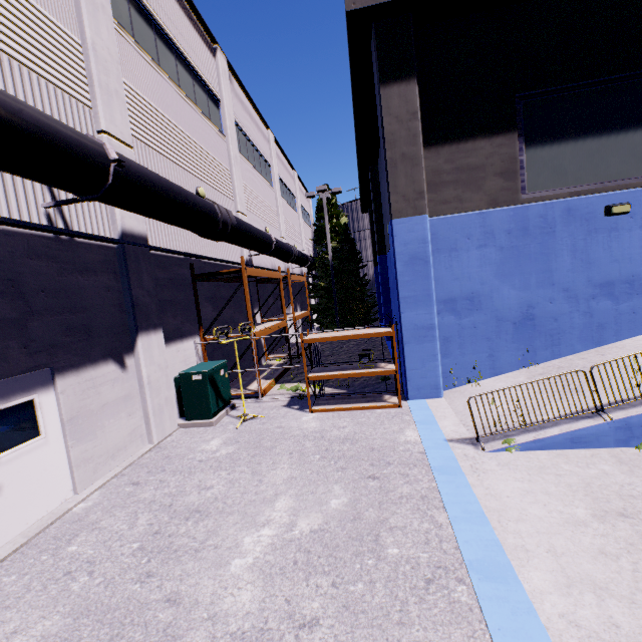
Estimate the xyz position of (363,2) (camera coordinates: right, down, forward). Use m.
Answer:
(1.03, -7.69, 7.75)

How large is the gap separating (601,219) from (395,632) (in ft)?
33.4

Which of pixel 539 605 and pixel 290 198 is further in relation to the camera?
pixel 290 198

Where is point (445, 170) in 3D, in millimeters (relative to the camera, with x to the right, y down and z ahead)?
(3426, -4141, 8805)

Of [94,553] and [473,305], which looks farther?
[473,305]

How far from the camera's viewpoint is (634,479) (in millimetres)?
4797

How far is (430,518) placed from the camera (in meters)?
4.56

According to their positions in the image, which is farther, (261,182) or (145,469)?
(261,182)

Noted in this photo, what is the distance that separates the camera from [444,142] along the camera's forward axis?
8.73 m

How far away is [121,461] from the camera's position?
23.7 ft

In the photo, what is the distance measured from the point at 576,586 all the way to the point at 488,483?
180 cm

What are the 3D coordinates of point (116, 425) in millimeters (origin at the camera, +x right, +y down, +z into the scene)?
(-4561, 2342, 7172)

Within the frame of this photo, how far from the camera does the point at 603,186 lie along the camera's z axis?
831 cm

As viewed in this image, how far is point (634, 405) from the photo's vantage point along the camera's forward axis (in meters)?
5.80

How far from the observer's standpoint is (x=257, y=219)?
18.5 meters

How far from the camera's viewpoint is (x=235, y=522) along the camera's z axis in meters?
4.94

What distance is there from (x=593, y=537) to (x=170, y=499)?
6.30m

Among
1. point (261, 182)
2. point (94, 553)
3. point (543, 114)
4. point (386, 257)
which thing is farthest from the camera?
point (261, 182)

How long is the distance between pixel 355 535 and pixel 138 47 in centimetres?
1322

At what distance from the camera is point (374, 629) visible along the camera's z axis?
3.17 metres

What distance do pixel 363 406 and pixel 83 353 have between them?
21.9ft

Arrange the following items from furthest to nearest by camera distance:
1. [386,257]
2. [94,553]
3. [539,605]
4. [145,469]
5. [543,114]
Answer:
[386,257]
[543,114]
[145,469]
[94,553]
[539,605]

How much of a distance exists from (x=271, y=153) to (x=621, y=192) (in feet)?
66.0
